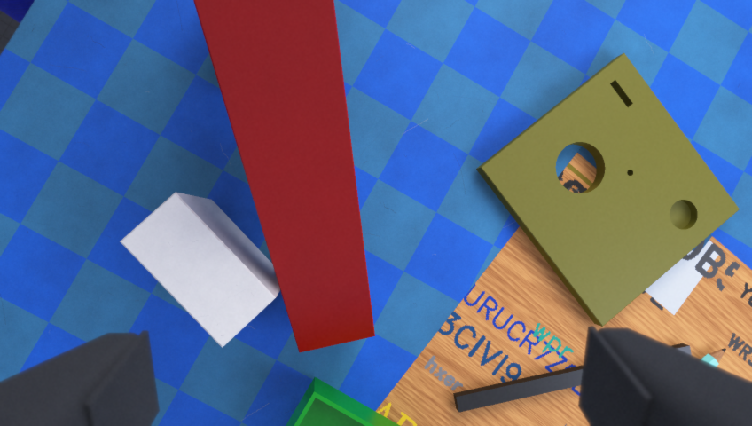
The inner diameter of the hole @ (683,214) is 21 millimetres.
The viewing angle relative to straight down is 6°.
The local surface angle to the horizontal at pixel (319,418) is 0°.
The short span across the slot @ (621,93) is 5 millimetres.
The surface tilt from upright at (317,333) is 47°.
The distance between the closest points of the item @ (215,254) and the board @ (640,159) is 152 millimetres.
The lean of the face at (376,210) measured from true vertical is 90°.
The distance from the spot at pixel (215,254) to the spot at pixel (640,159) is 296 millimetres.
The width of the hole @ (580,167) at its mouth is 36 millimetres.
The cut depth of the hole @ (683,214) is 7 millimetres.
